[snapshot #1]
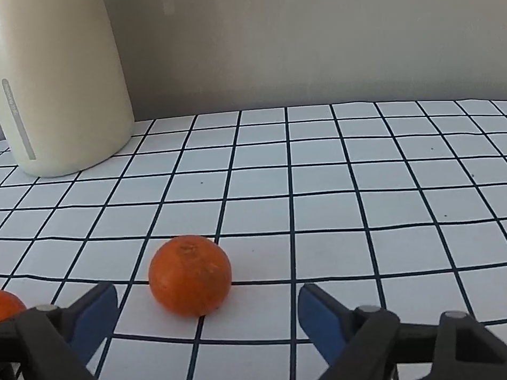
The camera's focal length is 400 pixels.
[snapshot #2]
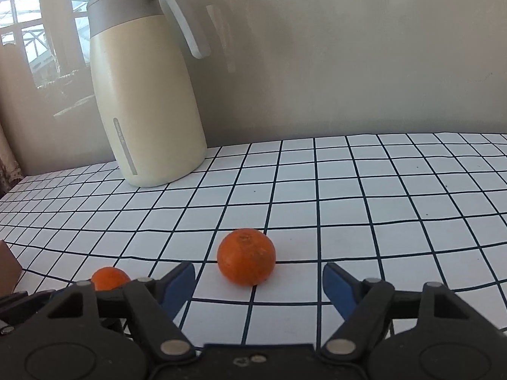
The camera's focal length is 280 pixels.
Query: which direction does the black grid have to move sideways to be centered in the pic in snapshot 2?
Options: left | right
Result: left
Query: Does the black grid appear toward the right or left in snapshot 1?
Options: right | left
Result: right
